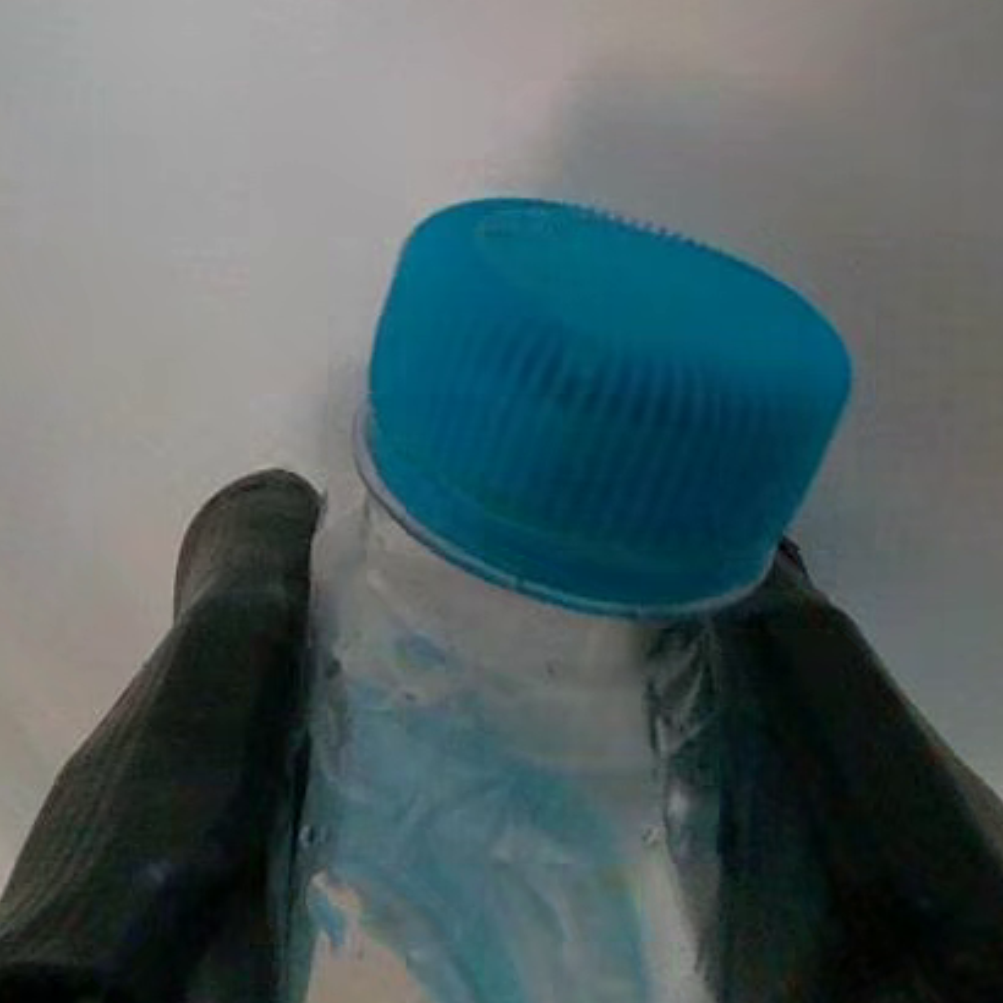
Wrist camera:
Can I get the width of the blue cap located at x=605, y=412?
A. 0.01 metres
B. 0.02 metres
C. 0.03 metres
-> C
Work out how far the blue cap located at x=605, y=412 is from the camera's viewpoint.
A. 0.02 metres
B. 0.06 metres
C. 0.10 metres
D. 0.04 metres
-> B
